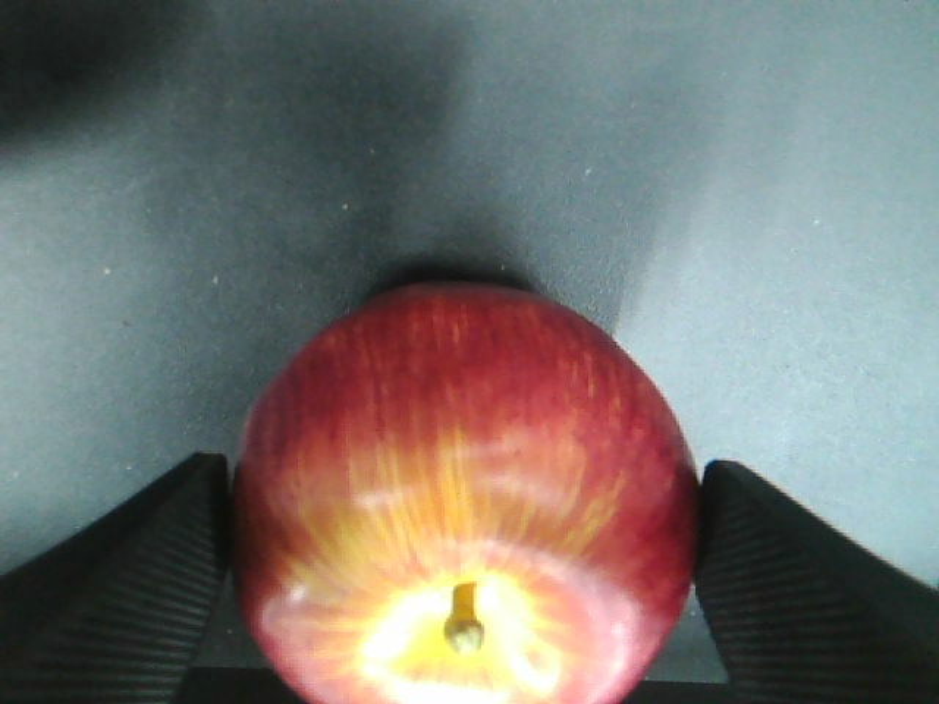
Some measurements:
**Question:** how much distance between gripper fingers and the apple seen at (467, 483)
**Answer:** 1.0 in

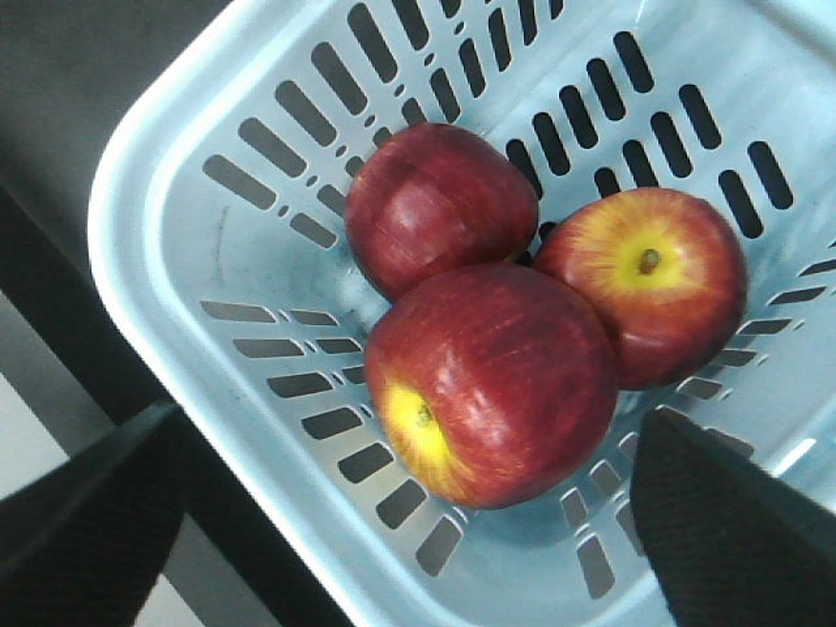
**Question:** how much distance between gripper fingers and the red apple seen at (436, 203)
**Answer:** 5.8 in

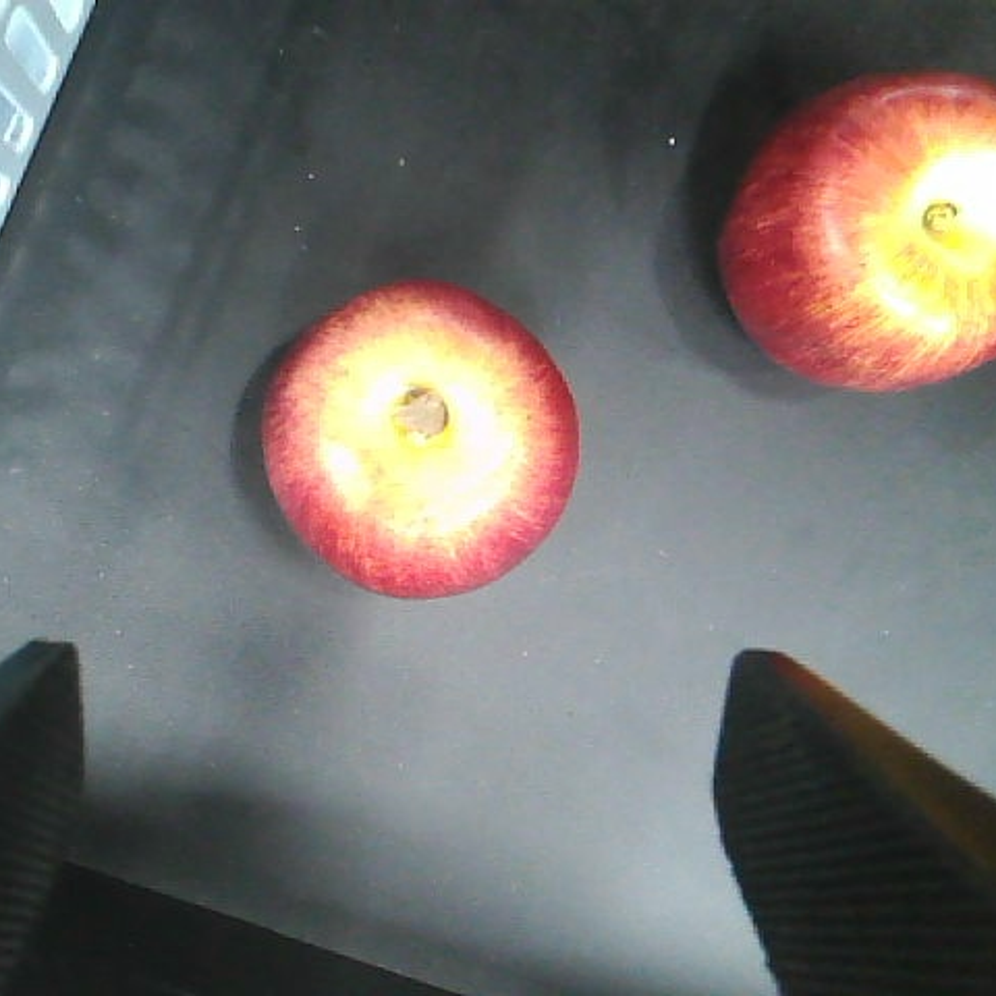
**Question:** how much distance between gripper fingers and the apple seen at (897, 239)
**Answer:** 7.5 in

